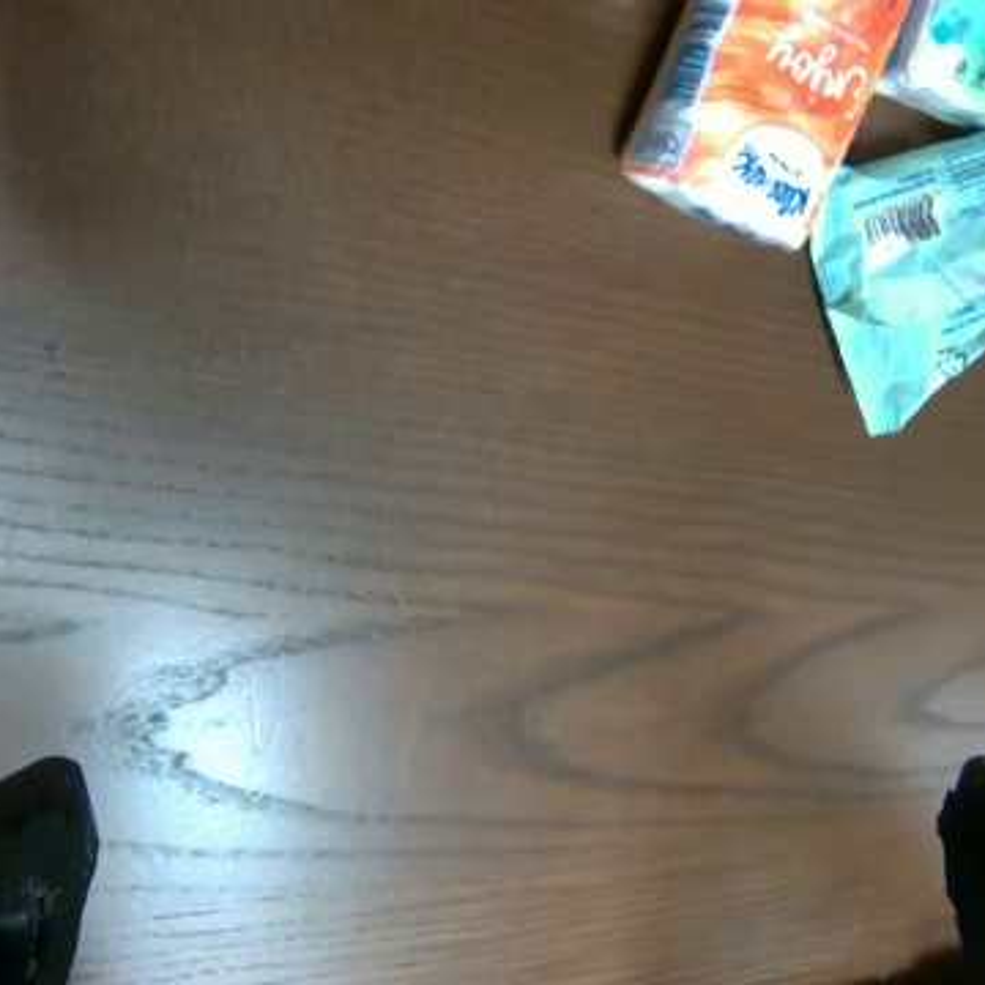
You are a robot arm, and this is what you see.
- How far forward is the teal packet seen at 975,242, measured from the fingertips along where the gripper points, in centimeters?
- Roughly 20.0 cm ahead of the tips.
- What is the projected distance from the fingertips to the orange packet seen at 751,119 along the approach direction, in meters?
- About 0.168 m.
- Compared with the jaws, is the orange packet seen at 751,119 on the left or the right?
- For the orange packet seen at 751,119, it's right.
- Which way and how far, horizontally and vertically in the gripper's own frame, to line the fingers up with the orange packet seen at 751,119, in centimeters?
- Shift 6.0 cm to the right and 5.9 cm up.
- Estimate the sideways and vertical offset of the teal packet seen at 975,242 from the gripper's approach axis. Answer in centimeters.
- In the tool frame, pointing the fingers straight at the teal packet seen at 975,242 calls for a shift of 13.9 cm to the right and 2.4 cm up.
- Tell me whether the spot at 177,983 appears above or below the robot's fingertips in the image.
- In the image, the spot at 177,983 is below the robot's fingertips.
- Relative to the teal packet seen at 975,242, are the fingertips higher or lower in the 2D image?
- In the 2D image, the fingertips appear lower than the teal packet seen at 975,242.
